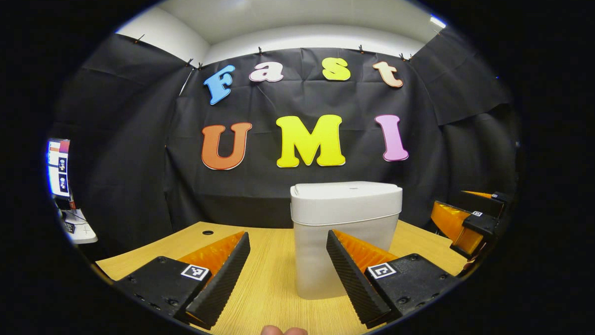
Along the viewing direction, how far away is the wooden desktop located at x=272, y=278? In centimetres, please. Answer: The scene depth at the wooden desktop located at x=272, y=278 is 29.4 cm.
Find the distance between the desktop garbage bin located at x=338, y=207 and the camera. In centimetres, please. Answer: The desktop garbage bin located at x=338, y=207 has a depth from the camera of 18.7 cm.
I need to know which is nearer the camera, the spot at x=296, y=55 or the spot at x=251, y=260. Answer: When the spot at x=296, y=55 and the spot at x=251, y=260 are compared by distance to the camera, the closer is the spot at x=251, y=260.
